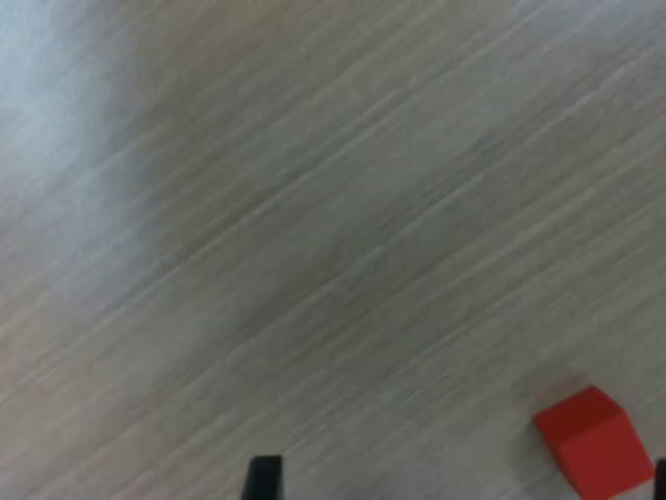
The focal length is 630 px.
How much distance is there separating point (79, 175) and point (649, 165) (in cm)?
20.0

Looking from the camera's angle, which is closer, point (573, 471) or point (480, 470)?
point (573, 471)

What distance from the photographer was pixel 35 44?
0.722 ft

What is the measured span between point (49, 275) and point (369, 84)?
5.20 inches

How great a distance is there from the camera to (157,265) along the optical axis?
0.229 meters

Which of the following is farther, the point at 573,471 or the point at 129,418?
the point at 129,418

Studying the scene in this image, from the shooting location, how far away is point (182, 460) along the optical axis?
0.777 ft

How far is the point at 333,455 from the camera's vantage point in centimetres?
23.7

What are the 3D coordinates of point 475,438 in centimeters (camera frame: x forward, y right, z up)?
(23.6, 5.3, -6.9)

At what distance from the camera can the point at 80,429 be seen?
235 millimetres

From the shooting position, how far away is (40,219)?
8.92 inches

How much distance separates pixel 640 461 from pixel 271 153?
0.161 m

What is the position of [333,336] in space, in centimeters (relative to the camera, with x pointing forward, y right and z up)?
(23.2, 0.1, -3.1)

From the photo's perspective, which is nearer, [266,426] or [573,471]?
[573,471]

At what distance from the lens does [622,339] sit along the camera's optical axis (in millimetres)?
232

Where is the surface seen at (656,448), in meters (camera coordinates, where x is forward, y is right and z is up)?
(0.237, 0.119, -0.072)

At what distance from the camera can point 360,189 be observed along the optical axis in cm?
22.6

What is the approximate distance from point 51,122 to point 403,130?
0.122m

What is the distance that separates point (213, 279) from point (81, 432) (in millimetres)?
75

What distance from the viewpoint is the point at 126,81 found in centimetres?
22.1

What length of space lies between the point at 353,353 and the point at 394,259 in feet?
0.123
